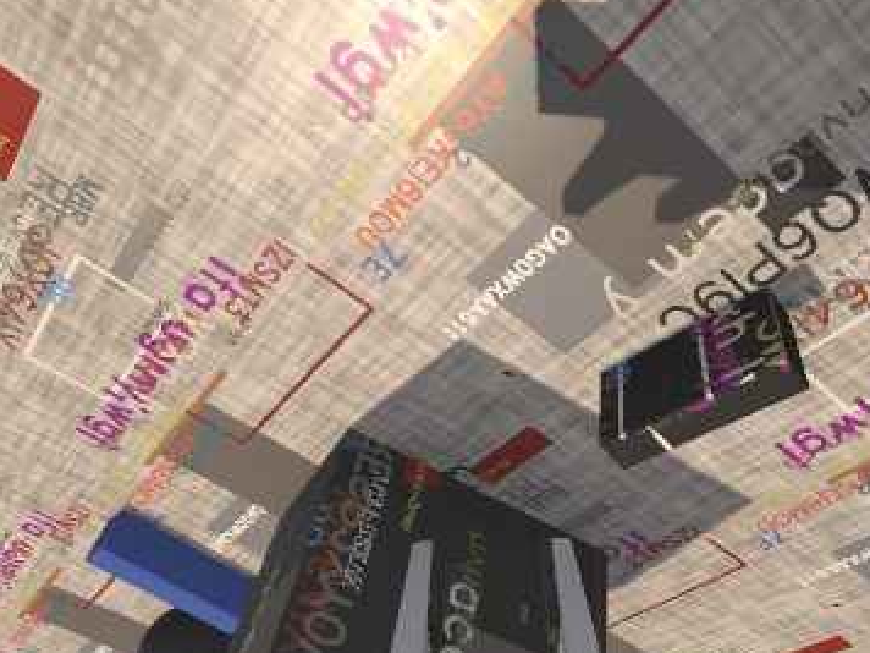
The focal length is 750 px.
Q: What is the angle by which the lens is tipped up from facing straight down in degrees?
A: Around 40 deg
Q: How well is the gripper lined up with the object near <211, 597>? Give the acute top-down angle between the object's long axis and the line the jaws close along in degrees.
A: Around 46 deg
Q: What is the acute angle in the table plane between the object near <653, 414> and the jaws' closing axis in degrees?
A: Around 40 deg
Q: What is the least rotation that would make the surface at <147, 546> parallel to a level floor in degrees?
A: Around 90 deg
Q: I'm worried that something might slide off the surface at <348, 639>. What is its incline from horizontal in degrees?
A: Around 90 deg
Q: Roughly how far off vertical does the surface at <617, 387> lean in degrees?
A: Around 0 deg
